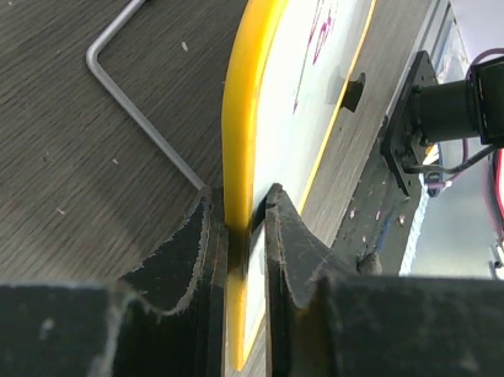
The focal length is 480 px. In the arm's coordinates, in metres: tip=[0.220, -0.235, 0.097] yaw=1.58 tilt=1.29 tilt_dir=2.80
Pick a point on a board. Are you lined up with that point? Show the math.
Board: at (290, 7)
Going straight down, the gripper lands at: (83, 216)
Gap right in the picture ≈ -0.048 m (measured in the arm's xy plane; from this camera angle, the point appears right of the landing spot)
Gap up in the picture ≈ 0.025 m
Picture right, in the arm's axes = (cos(yaw), sin(yaw)) = (cos(1.58), sin(1.58)) = (-0.009, 1.000)
Picture up, in the arm's axes = (-sin(yaw), cos(yaw)) = (-1.000, -0.009)
Move = gap right × picture right + gap up × picture up = -0.048 × (-0.009, 1.000) + 0.025 × (-1.000, -0.009) = (-0.025, -0.048) m
Goal = tip + move = (0.220, -0.235) + (-0.025, -0.048) = (0.195, -0.283) m
Length of the move = √((-0.025)² + (-0.048)²) = 0.054 m
Lined up (within 0.02 m)? 0.054 ≥ 0.02, so no
